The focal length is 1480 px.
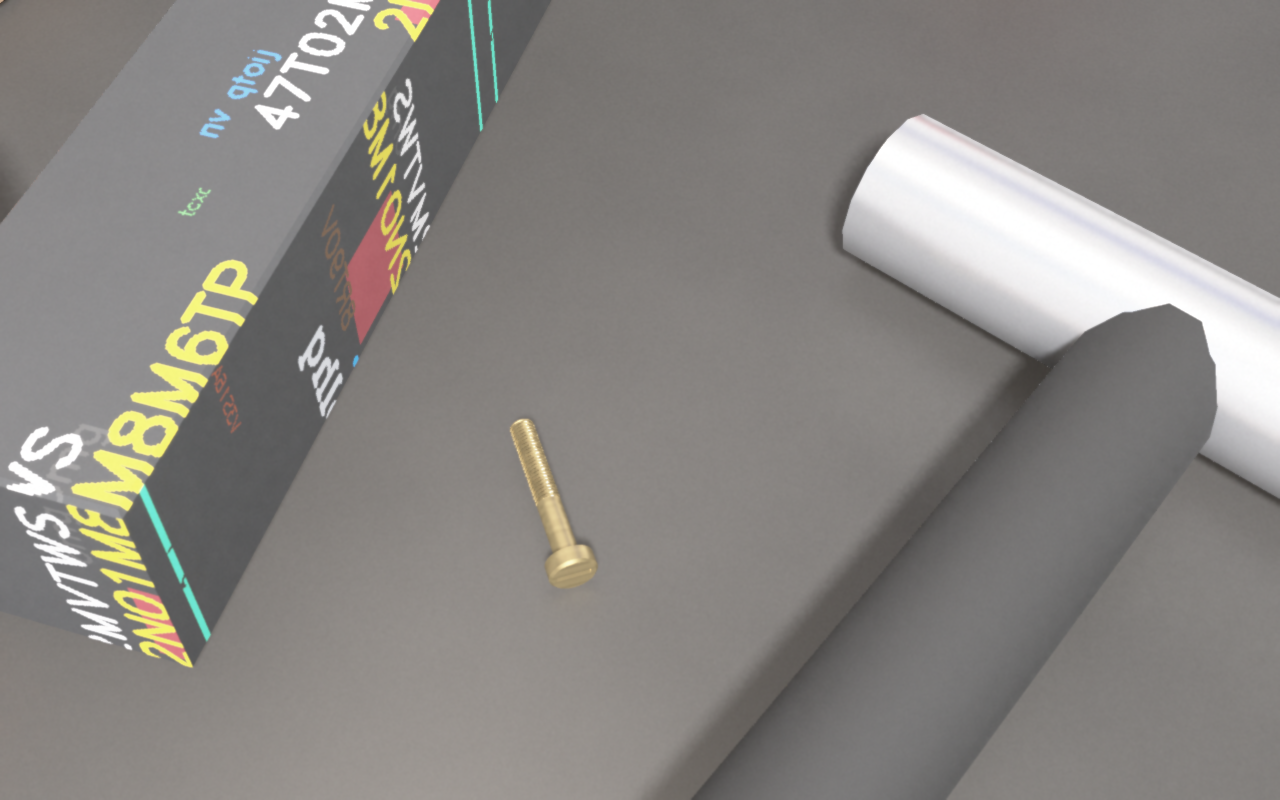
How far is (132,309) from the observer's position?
0.201 metres

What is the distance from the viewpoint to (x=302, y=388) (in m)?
0.227

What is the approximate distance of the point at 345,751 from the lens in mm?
206

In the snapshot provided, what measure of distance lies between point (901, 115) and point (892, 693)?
139 millimetres

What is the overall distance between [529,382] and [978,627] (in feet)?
0.291

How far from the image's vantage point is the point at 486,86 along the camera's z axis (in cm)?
27.9

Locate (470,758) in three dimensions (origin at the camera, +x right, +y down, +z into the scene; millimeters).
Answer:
(-23, 50, 206)

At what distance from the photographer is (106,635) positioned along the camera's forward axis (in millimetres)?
213

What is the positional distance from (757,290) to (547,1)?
8.6 centimetres

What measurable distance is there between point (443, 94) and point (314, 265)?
51 millimetres

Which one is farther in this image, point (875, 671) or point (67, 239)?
point (67, 239)

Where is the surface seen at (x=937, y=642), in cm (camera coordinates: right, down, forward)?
(3.8, 3.1, 18.9)

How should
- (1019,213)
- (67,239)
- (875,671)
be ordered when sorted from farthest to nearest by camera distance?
(1019,213), (67,239), (875,671)

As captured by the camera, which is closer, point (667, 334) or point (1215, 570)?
point (1215, 570)

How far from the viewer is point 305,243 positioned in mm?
215

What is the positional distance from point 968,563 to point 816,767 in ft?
0.119

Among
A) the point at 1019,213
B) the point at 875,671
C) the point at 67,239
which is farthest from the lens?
the point at 1019,213

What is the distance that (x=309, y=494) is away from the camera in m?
0.232

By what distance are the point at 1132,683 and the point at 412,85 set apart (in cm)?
14.5

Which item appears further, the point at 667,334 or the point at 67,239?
the point at 667,334

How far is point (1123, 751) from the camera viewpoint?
0.208m

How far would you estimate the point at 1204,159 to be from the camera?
281 millimetres

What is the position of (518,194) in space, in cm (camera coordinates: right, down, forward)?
(-2.2, -3.8, 27.3)
